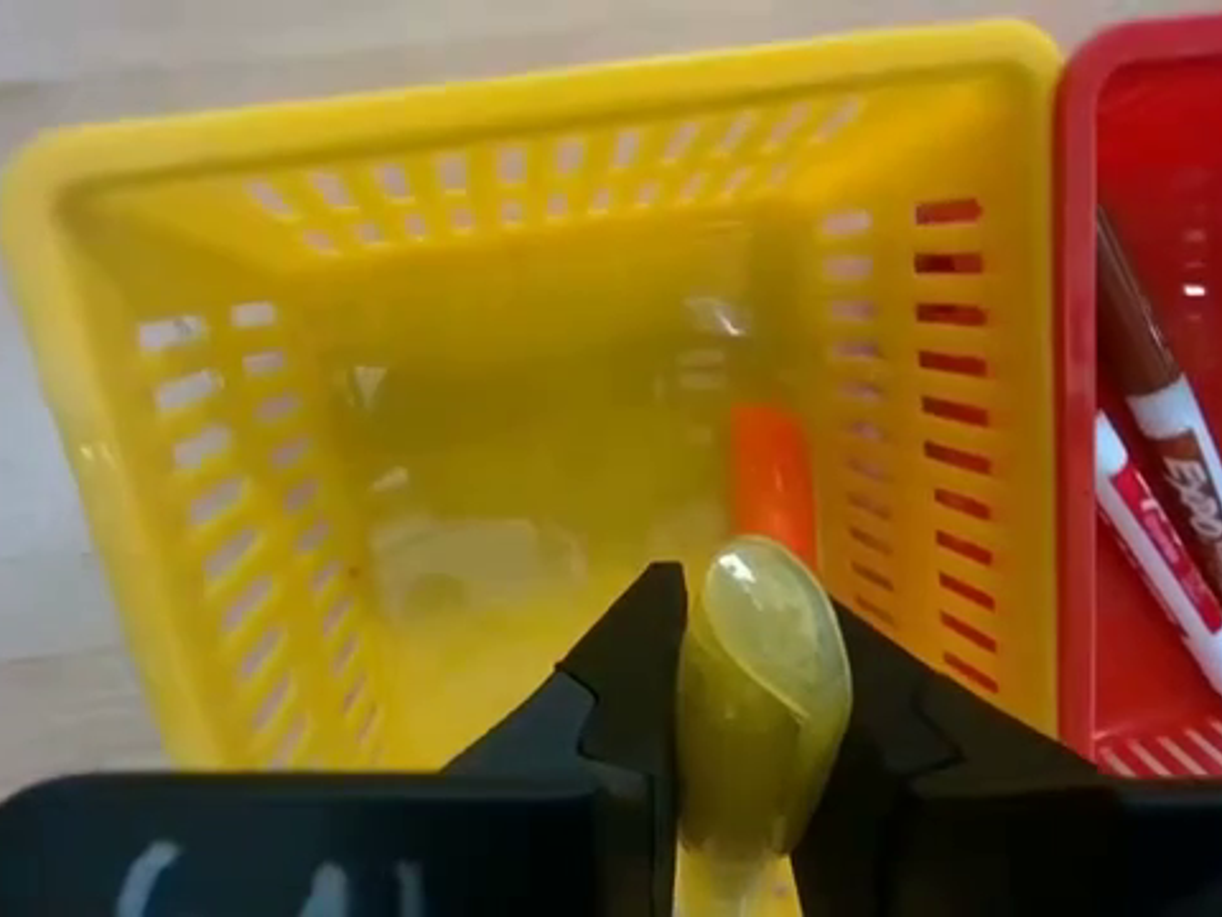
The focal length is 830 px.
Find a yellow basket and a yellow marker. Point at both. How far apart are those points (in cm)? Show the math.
Yellow basket: at (413, 309), depth ≈ 13.5 cm
Yellow marker: at (782, 689), depth ≈ 6.9 cm
Difference across the image ≈ 6.7 cm
Depth difference = 13.5 − 6.9 = 6.6 cm
Straight-line distance = √(difference across the image² + depth difference²) = √(6.7² + 6.6²) = 9.4 cm
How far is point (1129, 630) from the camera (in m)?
0.179
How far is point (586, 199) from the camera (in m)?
0.122
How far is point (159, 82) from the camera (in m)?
0.123
